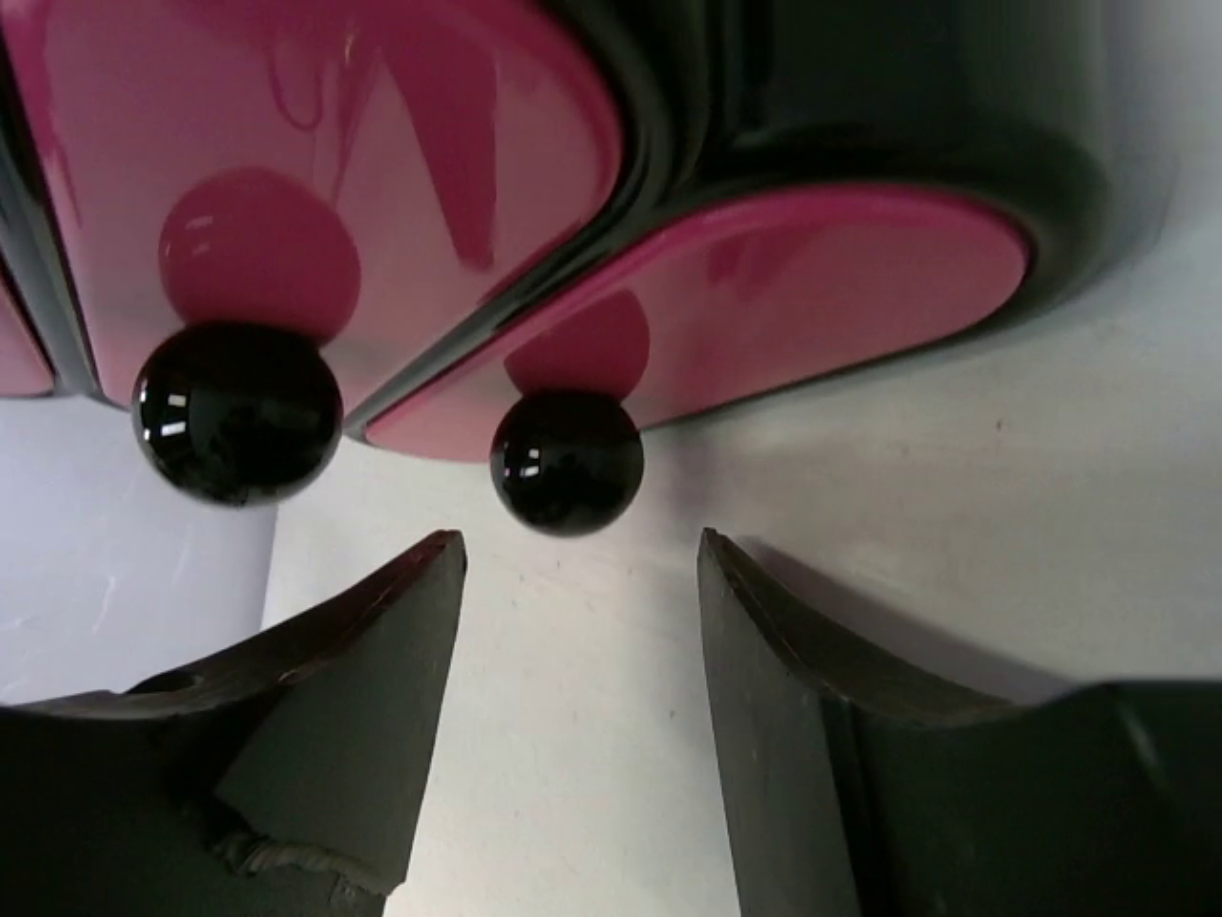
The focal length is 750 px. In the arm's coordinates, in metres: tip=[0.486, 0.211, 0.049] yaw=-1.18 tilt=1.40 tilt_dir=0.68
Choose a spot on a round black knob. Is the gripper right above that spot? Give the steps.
Round black knob: pixel (566, 461)
Where the gripper would land: (579, 553)
Offset right in the picture ≈ 0.013 m
Offset up in the picture ≈ 0.013 m
Picture right, in the arm's axes = (cos(yaw), sin(yaw)) = (cos(-1.18), sin(-1.18)) = (0.381, -0.925)
Picture up, in the arm's axes = (-sin(yaw), cos(yaw)) = (0.925, 0.381)
Move = offset right × picture right + offset up × picture up = 0.013 × (0.381, -0.925) + 0.013 × (0.925, 0.381) = (0.017, -0.007) m
Target = tip + move = (0.486, 0.211) + (0.017, -0.007) = (0.503, 0.204) m
Length of the move = √(0.017² + (-0.007)²) = 0.018 m
Lined up (within 0.02 m)? 0.018 < 0.02, so yes
